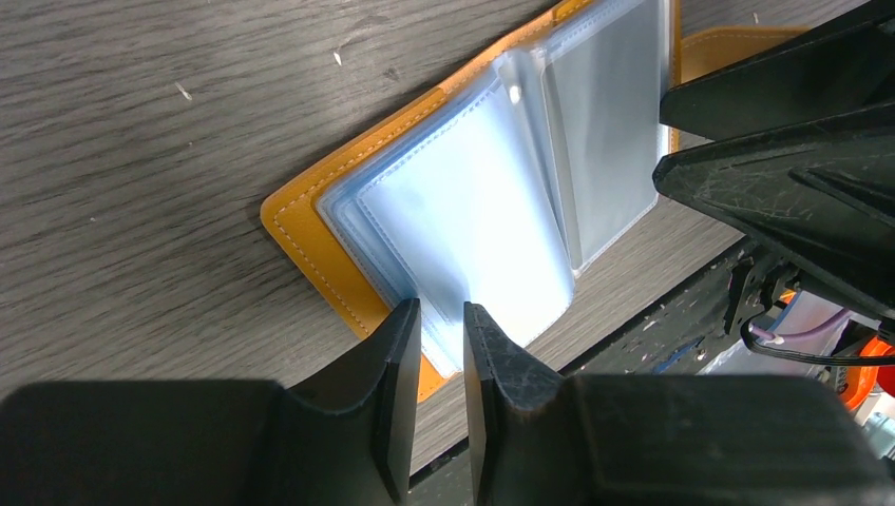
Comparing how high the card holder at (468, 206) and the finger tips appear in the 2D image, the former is higher.
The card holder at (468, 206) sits 0.036m from the gripper's fingertips.
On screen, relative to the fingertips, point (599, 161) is higher.
